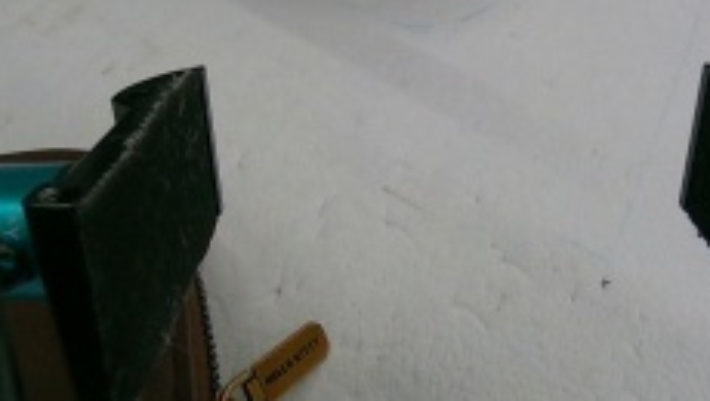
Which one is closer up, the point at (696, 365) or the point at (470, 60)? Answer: It's the point at (696, 365).
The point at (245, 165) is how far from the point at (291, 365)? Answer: Approximately 6.5cm.
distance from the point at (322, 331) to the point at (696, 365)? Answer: About 9.5cm, straight-line.
